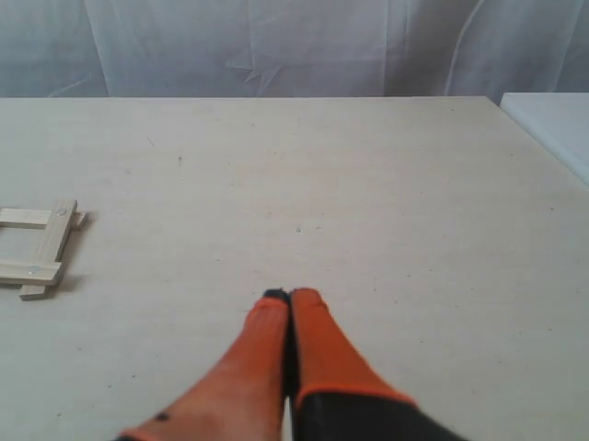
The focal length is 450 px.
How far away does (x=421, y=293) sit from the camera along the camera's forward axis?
0.35 meters

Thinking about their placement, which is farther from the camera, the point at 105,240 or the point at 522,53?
the point at 522,53

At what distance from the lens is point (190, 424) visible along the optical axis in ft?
0.20

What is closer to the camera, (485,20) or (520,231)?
(520,231)

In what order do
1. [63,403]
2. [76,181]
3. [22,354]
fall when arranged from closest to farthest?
[63,403] < [22,354] < [76,181]

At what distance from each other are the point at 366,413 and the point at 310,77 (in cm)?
73.3

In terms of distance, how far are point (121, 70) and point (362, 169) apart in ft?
1.54

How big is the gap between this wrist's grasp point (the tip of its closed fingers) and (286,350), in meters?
0.03

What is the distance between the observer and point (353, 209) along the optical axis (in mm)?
444

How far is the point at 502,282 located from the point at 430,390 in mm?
127

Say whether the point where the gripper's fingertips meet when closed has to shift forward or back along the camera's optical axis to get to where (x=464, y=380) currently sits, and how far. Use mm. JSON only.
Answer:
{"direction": "forward", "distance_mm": 173}

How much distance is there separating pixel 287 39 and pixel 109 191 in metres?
0.40

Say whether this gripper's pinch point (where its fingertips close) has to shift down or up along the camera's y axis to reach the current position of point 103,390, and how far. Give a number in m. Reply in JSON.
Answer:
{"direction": "down", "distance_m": 0.085}

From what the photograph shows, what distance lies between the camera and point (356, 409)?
0.219 feet

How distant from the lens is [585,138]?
557 millimetres

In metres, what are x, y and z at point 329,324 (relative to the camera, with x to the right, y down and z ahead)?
(0.008, 0.026, 0.097)

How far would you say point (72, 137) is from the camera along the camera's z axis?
1.813 feet

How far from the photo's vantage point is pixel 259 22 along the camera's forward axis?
70.6cm

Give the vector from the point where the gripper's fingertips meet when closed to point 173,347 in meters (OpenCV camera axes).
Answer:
(-0.080, 0.067, 0.188)

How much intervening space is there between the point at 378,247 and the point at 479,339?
0.11 meters

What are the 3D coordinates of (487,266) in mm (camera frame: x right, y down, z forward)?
(162, 54, 381)

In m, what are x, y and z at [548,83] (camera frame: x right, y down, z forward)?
(0.433, -0.201, 0.776)

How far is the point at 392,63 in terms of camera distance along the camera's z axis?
0.74 metres

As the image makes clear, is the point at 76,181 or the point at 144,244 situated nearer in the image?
the point at 144,244

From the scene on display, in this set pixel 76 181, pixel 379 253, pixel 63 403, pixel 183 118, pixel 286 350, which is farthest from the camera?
pixel 183 118

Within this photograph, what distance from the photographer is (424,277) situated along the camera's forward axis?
0.37 m

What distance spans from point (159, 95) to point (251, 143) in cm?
30.7
